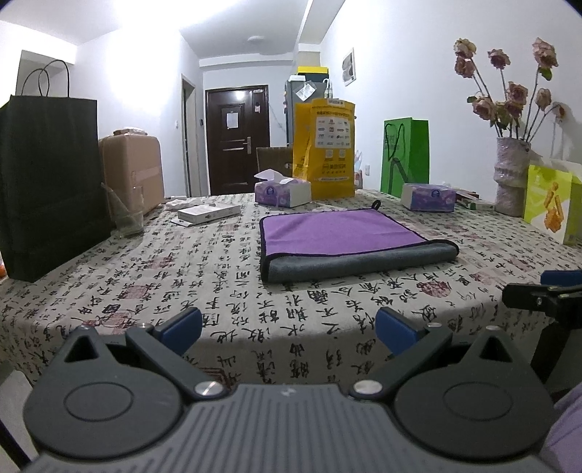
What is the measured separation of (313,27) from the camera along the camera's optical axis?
2.694m

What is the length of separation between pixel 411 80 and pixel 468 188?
30.42 inches

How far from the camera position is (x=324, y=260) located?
34.6 cm

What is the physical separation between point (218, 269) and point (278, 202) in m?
0.397

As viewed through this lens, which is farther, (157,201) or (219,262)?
(157,201)

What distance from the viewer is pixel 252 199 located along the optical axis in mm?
852

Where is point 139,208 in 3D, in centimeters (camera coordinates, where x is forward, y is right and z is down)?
(53.7, -33.6, -7.6)

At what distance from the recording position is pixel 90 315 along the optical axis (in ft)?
0.810

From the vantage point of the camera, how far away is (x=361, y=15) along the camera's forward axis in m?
1.680

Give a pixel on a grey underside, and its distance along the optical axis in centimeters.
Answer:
(358,263), 34.0 centimeters

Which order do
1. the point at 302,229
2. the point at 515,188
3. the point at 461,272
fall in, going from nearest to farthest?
the point at 461,272
the point at 302,229
the point at 515,188

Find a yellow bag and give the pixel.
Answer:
(324,149)

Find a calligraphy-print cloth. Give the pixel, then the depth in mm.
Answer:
(182,277), 346 mm

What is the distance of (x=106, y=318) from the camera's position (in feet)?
0.808

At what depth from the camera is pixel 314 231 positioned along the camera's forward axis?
1.645ft

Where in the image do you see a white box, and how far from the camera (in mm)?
(207, 213), 605 mm

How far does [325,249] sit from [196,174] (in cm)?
425.4

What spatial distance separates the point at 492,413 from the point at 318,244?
40.2 cm

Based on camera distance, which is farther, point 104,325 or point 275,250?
point 275,250

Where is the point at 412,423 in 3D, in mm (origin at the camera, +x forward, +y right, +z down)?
(43, 26, 38)

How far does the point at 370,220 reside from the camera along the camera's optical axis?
56.3 cm

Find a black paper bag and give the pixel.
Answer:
(47, 182)

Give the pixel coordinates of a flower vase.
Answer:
(511,175)
